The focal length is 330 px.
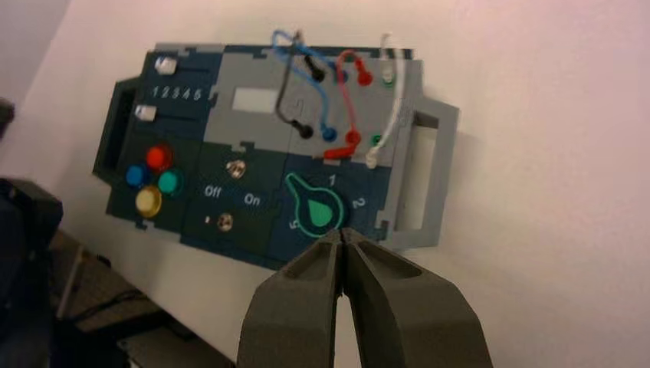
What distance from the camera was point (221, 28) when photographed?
45.6 cm

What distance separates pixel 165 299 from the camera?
42.9 centimetres

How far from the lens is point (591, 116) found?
0.29m

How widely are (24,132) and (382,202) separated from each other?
679 mm

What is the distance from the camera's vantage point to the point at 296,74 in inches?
12.65

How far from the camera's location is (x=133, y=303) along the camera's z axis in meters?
0.65

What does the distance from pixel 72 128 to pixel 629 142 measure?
0.74 meters

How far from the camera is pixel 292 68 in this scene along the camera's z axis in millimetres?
323

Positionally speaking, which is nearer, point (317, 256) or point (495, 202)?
point (317, 256)

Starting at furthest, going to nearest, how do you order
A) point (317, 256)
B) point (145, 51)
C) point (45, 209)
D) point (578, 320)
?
1. point (145, 51)
2. point (45, 209)
3. point (578, 320)
4. point (317, 256)

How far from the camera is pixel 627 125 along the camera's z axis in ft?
0.91

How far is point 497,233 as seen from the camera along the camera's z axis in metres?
0.30

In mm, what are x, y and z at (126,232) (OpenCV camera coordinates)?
(-283, 73, 466)

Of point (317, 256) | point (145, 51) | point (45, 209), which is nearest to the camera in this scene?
point (317, 256)

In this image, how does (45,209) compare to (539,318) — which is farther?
(45,209)

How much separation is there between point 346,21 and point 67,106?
507 millimetres

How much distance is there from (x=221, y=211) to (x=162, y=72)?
7.12 inches

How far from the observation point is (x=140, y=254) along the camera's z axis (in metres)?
0.45

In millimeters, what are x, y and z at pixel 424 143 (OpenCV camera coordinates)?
(95, -36, 306)

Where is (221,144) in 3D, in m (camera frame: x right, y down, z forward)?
(-0.104, -0.039, 0.337)

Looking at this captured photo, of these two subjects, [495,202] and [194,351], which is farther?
[194,351]

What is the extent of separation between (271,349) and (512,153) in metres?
0.31

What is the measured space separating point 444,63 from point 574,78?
0.12 metres
